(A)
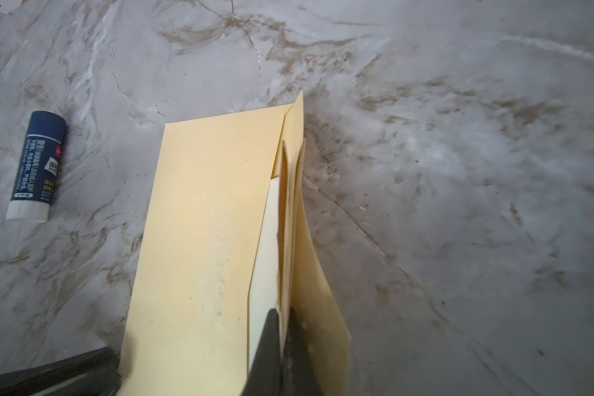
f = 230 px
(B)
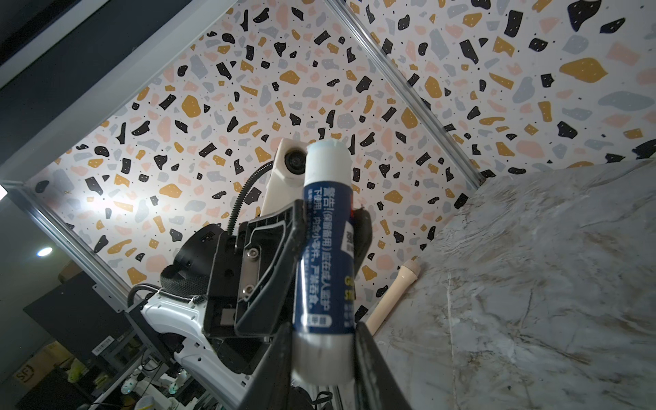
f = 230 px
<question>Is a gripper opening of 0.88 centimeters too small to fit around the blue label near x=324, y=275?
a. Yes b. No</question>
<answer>a.</answer>
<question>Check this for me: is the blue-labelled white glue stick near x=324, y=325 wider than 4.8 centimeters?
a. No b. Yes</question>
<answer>a.</answer>
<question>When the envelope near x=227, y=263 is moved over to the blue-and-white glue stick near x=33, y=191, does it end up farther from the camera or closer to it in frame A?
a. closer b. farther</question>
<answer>b.</answer>
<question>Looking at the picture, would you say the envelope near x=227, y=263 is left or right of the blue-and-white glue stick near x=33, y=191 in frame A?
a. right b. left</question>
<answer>a.</answer>
